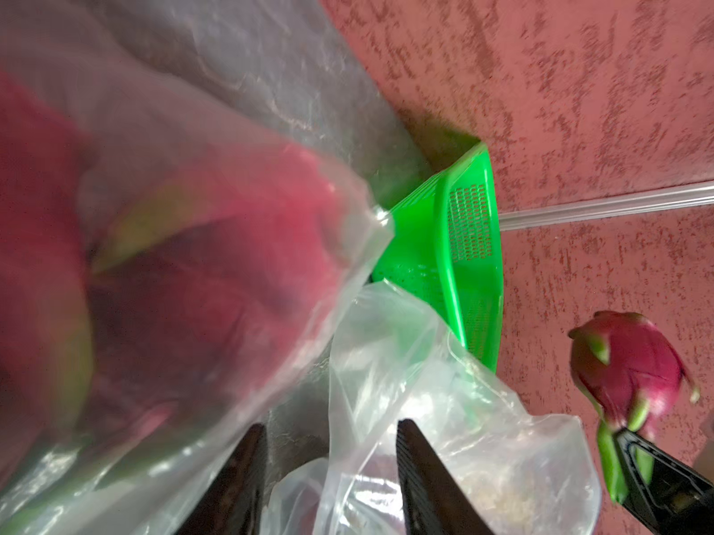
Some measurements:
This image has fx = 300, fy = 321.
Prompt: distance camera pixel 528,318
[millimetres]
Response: 764 mm

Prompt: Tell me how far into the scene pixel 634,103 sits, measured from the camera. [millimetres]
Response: 426 mm

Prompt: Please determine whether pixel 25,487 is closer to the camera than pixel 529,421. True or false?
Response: True

